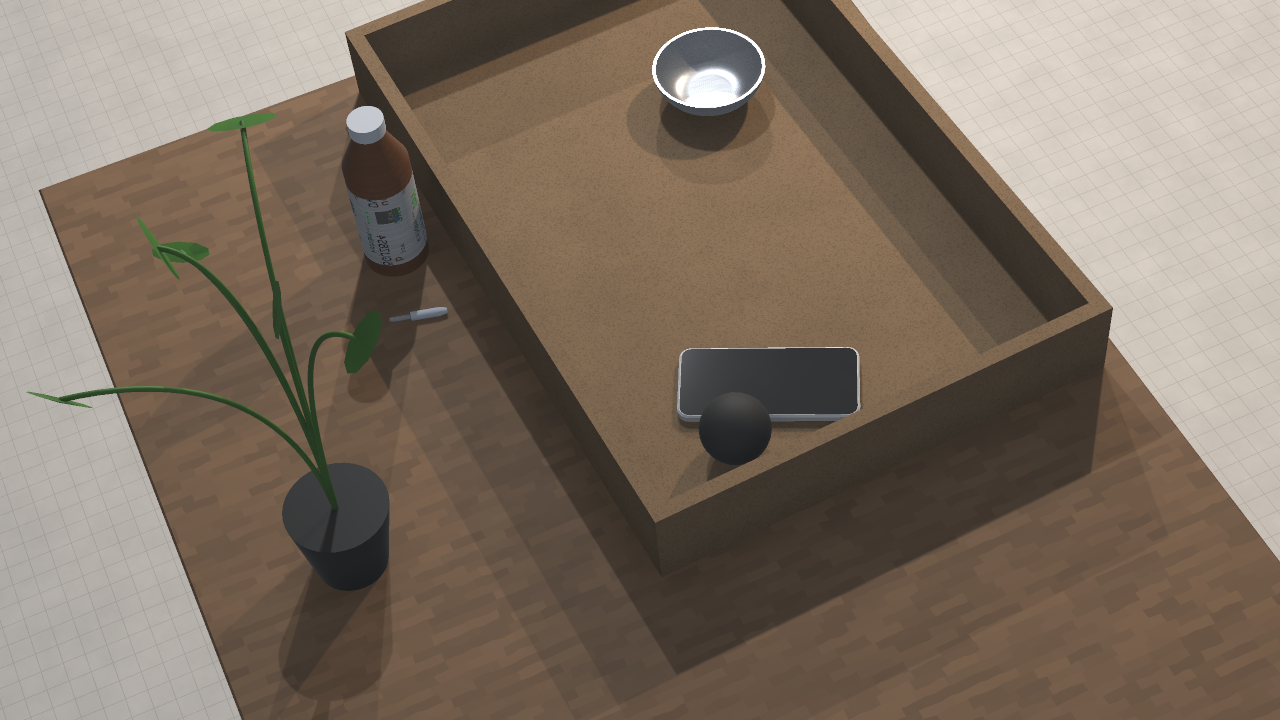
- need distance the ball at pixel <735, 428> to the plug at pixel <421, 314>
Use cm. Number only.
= 31
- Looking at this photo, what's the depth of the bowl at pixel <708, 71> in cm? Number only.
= 201
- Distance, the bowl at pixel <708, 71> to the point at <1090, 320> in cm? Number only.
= 47
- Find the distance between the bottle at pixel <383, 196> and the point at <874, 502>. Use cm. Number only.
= 47
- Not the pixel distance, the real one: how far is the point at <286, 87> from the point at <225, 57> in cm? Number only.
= 11
